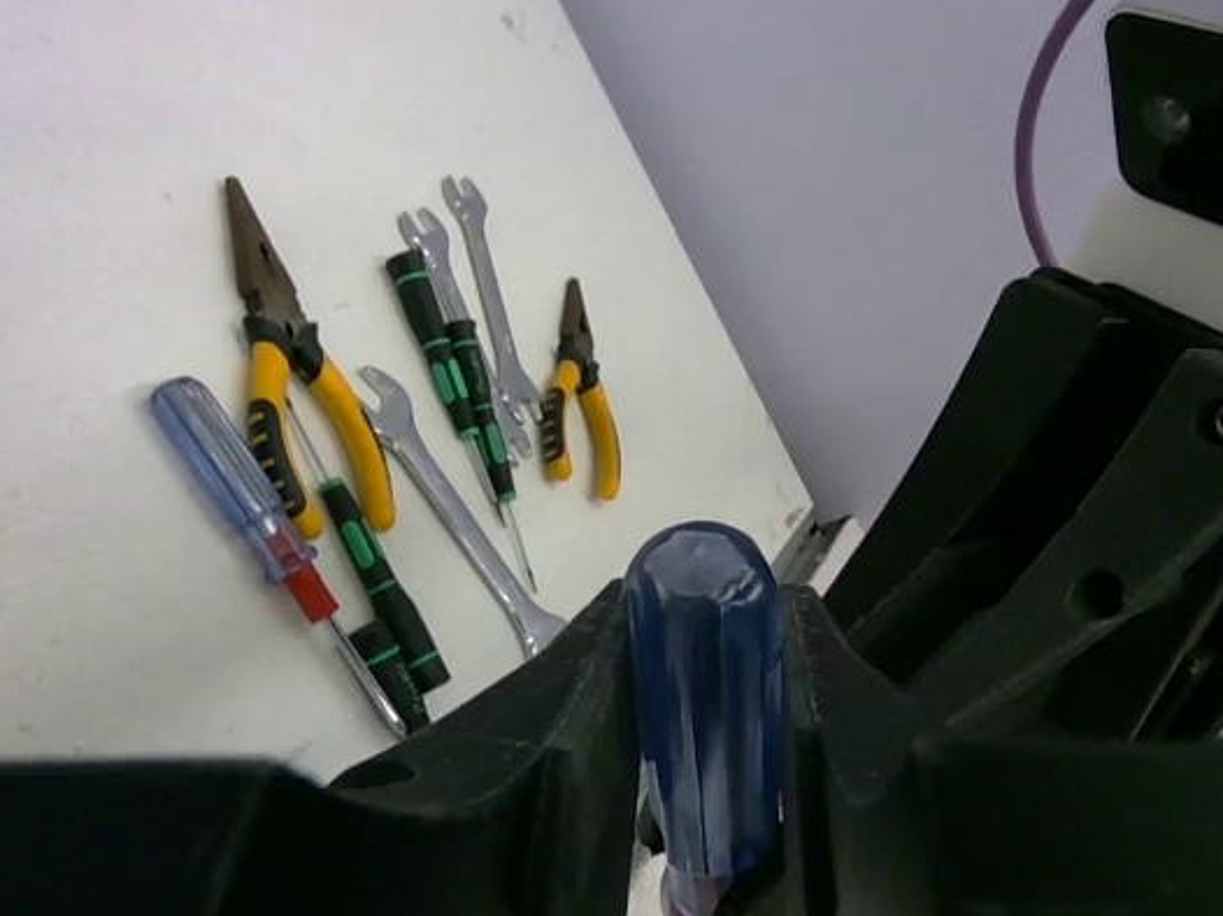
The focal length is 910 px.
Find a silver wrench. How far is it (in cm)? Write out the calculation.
Position in the image: (463, 198)
Edges: (459, 180), (526, 403)
Span in the image = sqrt((526 - 459)^2 + (403 - 180)^2) = 233 px
Physical span: about 14.0 cm
Depth = focal length * physical span / span in the image = 910 * 14.0 / 233 = 54.7 cm
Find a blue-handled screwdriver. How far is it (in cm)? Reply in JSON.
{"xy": [705, 617], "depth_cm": 11.8}
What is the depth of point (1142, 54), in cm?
14.8
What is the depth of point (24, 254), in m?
0.305
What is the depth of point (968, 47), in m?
0.700
